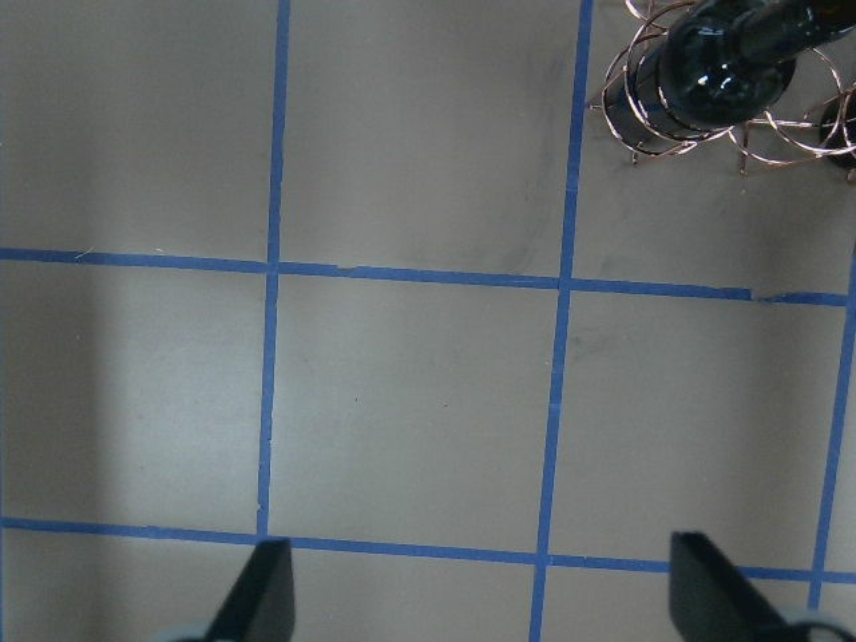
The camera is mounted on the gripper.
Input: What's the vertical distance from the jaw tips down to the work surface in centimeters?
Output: 36.2 centimetres
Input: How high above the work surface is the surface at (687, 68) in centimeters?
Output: 16.5 centimetres
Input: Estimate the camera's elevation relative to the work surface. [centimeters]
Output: 51.6 centimetres
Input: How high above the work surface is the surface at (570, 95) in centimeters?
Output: 0.0 centimetres
